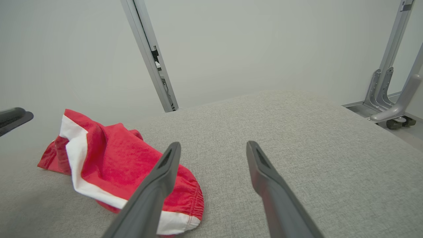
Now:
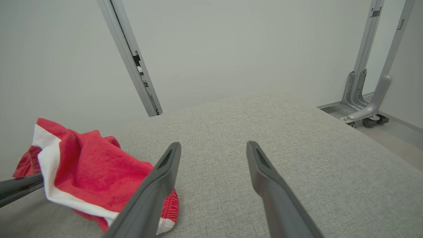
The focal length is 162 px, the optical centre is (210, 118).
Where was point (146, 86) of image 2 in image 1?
[164, 82]
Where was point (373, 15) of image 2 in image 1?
[404, 9]
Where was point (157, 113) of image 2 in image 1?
[172, 108]
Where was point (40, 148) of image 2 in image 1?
[67, 139]
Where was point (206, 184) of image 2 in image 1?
[230, 182]
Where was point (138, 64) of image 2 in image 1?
[157, 59]
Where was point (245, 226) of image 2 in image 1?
hidden
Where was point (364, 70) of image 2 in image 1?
[390, 68]
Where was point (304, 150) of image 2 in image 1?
[334, 151]
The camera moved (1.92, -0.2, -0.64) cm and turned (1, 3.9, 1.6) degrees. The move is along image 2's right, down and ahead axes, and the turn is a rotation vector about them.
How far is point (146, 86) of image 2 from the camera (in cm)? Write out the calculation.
Match in image 1: (164, 82)
Lens distortion: small
With the camera's turn undone = (164, 82) rotated by (-1, -3.9, -1.6) degrees = (151, 86)
Shift in x = 151 − 146 = 5 px, too small to triangulate
Depth by eye ≈ 66.2 cm
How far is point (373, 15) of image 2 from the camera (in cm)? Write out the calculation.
Match in image 1: (404, 9)
Lens distortion: too large to triangulate
Depth by eye ≈ 65.6 cm
